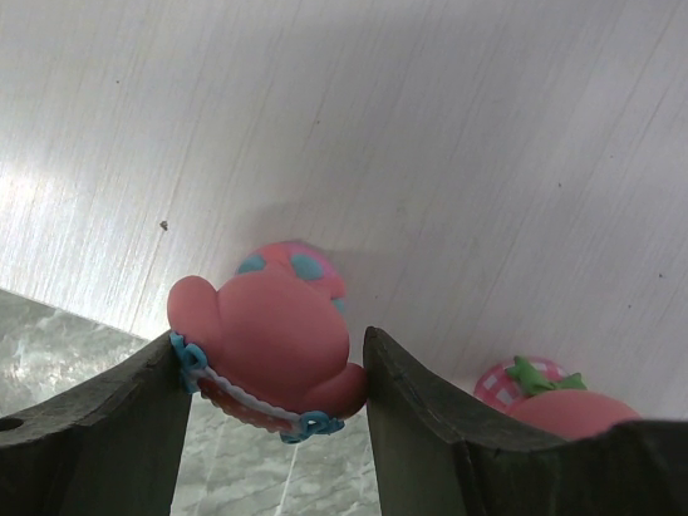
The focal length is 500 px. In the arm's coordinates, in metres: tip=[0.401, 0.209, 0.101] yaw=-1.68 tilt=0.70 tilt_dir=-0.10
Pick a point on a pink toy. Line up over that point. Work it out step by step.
Pink toy: pixel (263, 343)
Where the gripper would land: (277, 338)
Error right in the picture ~ -0.002 m
Error up in the picture ~ 0.009 m
Picture right, in the arm's axes = (cos(yaw), sin(yaw)) = (cos(-1.68), sin(-1.68)) = (-0.109, -0.994)
Picture up, in the arm's axes = (-sin(yaw), cos(yaw)) = (0.994, -0.109)
Move = error right * picture right + error up * picture up = -0.002 * (-0.109, -0.994) + 0.009 * (0.994, -0.109) = (0.009, 0.001) m
Goal = tip + move = (0.401, 0.209) + (0.009, 0.001) = (0.410, 0.210) m
Length of the move = sqrt(0.009**2 + 0.001**2) = 0.009 m
Already lined up (within 0.02 m)? 0.009 < 0.02, so yes
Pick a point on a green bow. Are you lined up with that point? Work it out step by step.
Green bow: pixel (532, 381)
Where the gripper would land: (277, 338)
Error right in the picture ~ 0.081 m
Error up in the picture ~ -0.017 m
Picture right, in the arm's axes = (cos(yaw), sin(yaw)) = (cos(-1.68), sin(-1.68)) = (-0.109, -0.994)
Picture up, in the arm's axes = (-sin(yaw), cos(yaw)) = (0.994, -0.109)
Move = error right * picture right + error up * picture up = 0.081 * (-0.109, -0.994) + (-0.017) * (0.994, -0.109) = (-0.026, -0.079) m
Goal = tip + move = (0.401, 0.209) + (-0.026, -0.079) = (0.375, 0.130) m
Length of the move = sqrt((-0.026)**2 + (-0.079)**2) = 0.083 m
Lined up (within 0.02 m)? 0.083 >= 0.02, so no
